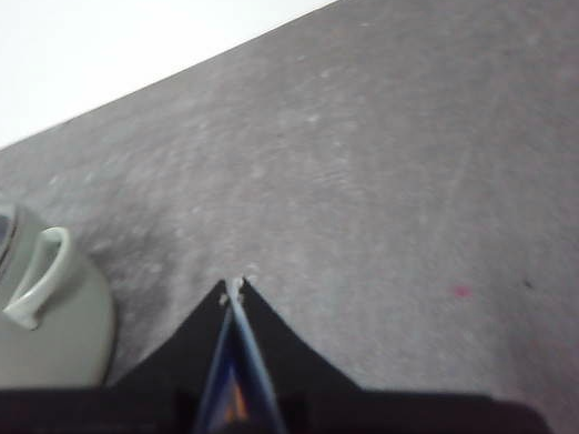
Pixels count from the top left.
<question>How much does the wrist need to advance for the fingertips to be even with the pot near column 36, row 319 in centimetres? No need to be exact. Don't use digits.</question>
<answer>Sixteen centimetres</answer>
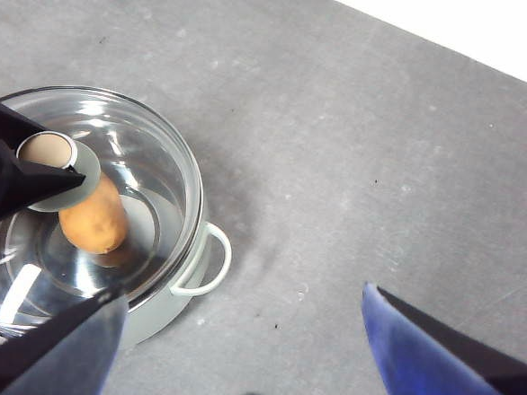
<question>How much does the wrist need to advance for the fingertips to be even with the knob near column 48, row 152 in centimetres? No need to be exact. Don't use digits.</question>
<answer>Twenty centimetres</answer>
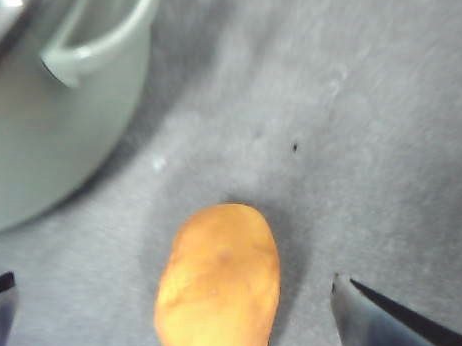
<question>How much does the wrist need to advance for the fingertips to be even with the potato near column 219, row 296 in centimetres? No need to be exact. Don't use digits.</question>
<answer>Six centimetres</answer>
